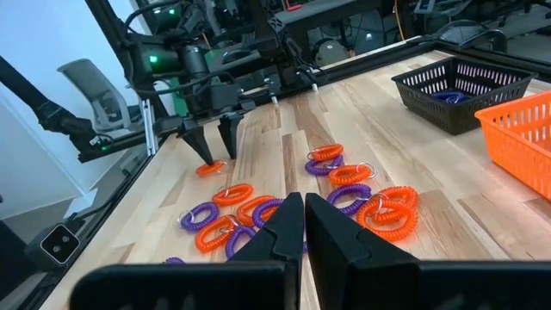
Q1. To set a cup down right next to the orange basket at column 515, row 121, which side of the image should it go on, right or left?
A1. Right.

Q2. Which way must the camera pan, right or left, for the purple keychain at column 186, row 220 to leave the frame without ever passing the middle?
A2. Right.

Q3. Dragging the black basket at column 491, row 78 to the left in the image: away from the centre or toward the centre?
A3. Toward the centre.

